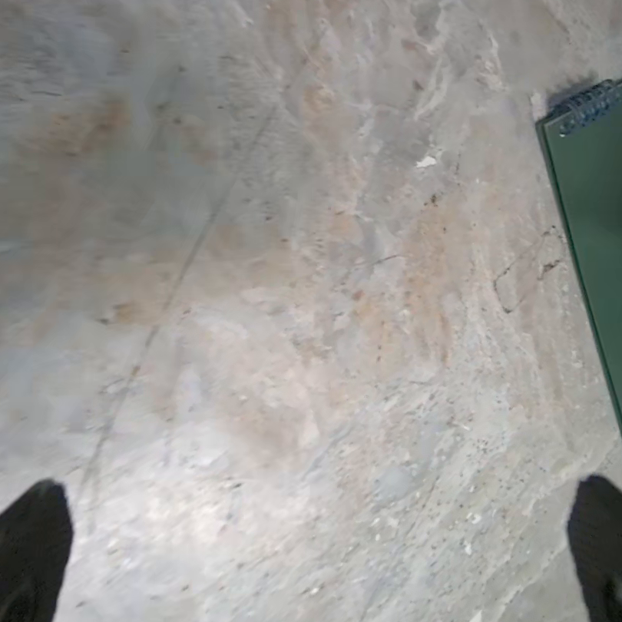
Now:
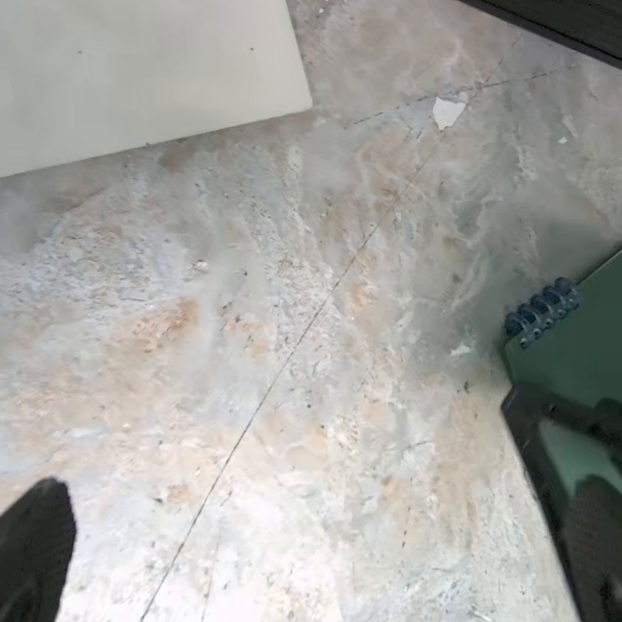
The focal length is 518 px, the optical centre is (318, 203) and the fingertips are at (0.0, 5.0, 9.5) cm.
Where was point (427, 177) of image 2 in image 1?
out of view
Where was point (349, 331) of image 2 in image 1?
[306, 139]
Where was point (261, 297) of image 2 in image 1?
[203, 97]
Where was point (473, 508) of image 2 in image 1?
[446, 322]
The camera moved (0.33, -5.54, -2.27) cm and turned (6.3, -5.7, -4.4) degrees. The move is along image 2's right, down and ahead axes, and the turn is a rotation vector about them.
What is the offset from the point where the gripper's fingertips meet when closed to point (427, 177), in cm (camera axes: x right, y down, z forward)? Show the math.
Match in image 1: out of view, so can't triangulate
Estimated depth ≈ 25.8 cm
Right of the camera = (x - centre x) · depth / focal length = (427 - 318) · 25.8 / 518 = 5.4 cm
Down from the camera = (y - centre y) · depth / focal length = (177 - 203) · 25.8 / 518 = -1.3 cm
Offset = (right, down, depth) - fingertips = (5.4, -1.3, 25.8) - (0.0, 5.0, 9.5) = (5.4, -6.3, 16.3) cm
Is that point where the fingertips would close? no
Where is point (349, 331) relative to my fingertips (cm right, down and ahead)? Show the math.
Match in image 1: (306, 139)
Lens distortion: small, but non-square pixels can throw off triangulation
Estimated depth ≈ 23.5 cm
Right of the camera ≈ 1.4 cm
Down from the camera ≈ 5.4 cm
Offset = (right, down, depth) - fingertips = (1.4, 5.4, 23.5) - (0.0, 5.0, 9.5) = (1.4, 0.4, 14.0) cm
Is that point where the fingertips would close? no
